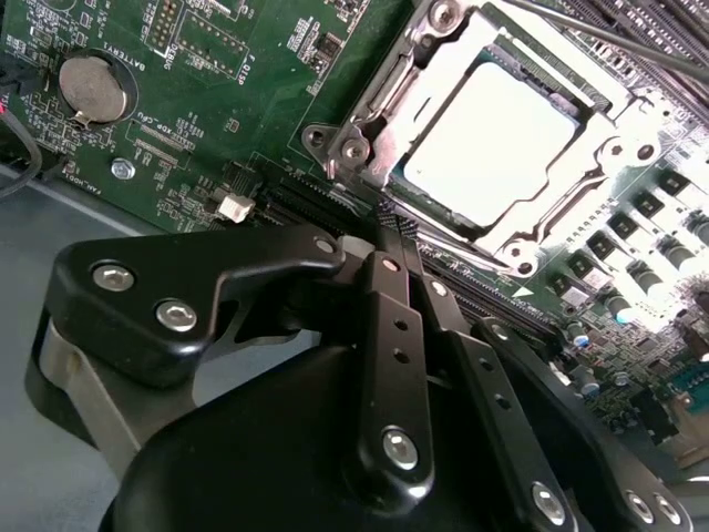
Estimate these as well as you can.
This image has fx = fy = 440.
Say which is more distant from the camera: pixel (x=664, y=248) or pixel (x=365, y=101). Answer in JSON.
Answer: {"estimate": "pixel (x=664, y=248)"}
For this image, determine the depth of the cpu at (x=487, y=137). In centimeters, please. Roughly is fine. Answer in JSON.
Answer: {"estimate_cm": 14}
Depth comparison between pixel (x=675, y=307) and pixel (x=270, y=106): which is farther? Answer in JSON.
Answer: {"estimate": "pixel (x=675, y=307)"}
